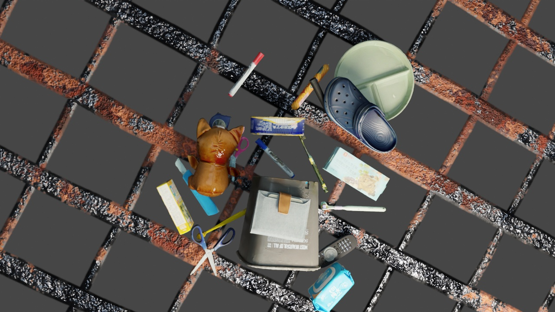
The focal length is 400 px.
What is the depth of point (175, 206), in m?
1.038
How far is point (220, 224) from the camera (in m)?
1.097
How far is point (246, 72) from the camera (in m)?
1.075
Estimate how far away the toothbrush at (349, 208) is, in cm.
113.5
